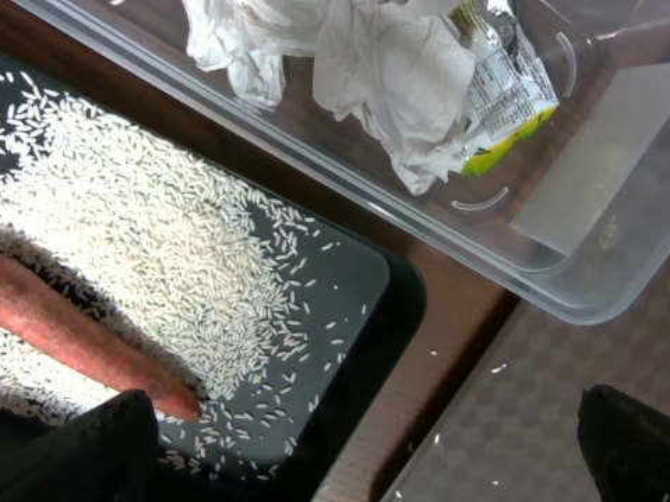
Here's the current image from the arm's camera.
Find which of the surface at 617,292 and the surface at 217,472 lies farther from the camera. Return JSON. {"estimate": "surface at 217,472"}
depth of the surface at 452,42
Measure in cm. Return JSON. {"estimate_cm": 18.4}
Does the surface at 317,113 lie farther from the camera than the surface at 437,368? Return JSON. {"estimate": false}
